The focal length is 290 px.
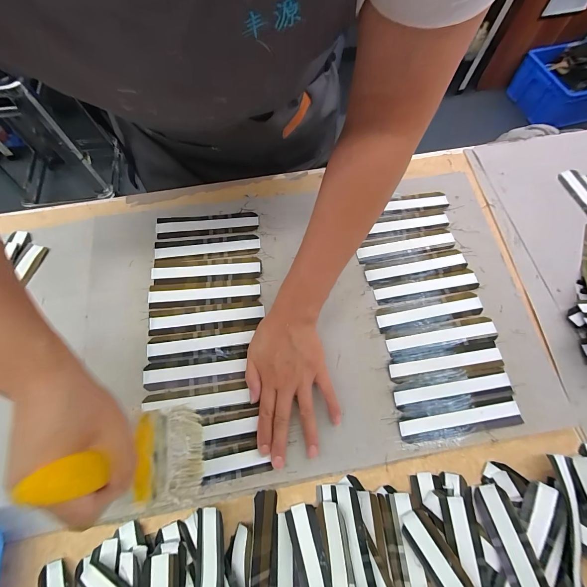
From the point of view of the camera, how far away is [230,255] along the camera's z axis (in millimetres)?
403

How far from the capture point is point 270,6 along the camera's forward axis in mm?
176

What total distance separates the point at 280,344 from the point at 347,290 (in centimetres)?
12.3

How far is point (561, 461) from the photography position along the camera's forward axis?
1.013 ft

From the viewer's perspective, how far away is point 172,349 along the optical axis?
35.9cm

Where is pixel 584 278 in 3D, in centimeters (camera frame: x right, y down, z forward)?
(39.0, -2.0, 39.3)

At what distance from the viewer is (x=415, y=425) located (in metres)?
0.331

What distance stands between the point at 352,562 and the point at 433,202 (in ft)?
1.466

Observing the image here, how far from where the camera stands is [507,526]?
11.17 inches

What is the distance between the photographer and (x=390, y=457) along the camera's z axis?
0.321 m

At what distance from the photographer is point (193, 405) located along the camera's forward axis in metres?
0.337

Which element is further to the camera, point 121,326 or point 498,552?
point 121,326

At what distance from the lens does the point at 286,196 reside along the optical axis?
44.4 centimetres

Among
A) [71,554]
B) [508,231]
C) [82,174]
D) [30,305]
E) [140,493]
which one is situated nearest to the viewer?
[30,305]

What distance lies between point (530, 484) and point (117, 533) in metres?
0.420

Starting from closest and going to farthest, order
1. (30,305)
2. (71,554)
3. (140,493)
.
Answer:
(30,305) → (140,493) → (71,554)

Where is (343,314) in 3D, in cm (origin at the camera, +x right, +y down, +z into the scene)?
(6.5, 2.7, 37.9)

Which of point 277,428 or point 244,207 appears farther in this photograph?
point 244,207

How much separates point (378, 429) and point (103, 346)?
338mm

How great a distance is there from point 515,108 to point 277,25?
72.92 inches

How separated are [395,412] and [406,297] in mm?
145

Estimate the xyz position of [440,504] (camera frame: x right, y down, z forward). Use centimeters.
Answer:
(15.1, 21.5, 29.9)

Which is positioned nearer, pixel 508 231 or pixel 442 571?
pixel 442 571
